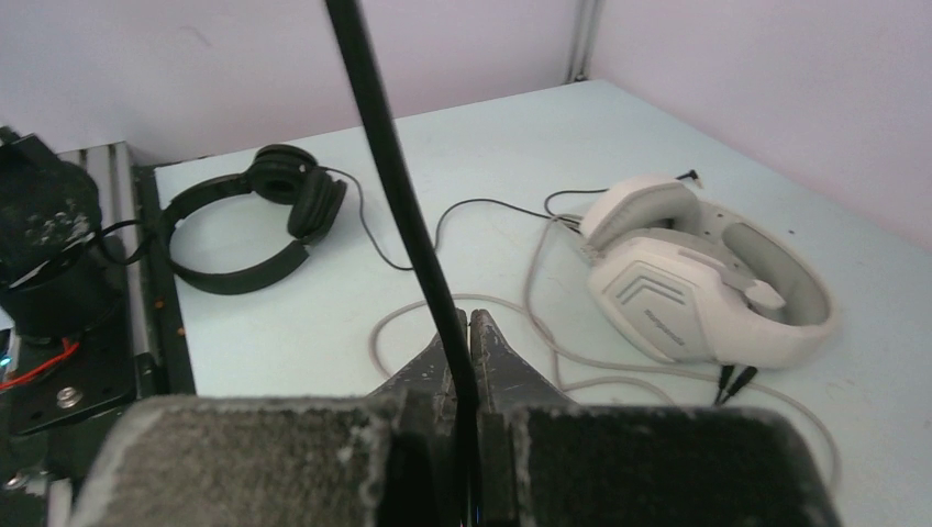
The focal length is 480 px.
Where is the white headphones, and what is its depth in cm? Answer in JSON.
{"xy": [707, 291], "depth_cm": 32.7}
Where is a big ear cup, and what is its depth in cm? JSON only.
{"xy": [279, 169], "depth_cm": 46.5}
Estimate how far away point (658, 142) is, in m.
0.665
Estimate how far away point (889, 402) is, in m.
0.366
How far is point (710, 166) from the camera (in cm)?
62.3
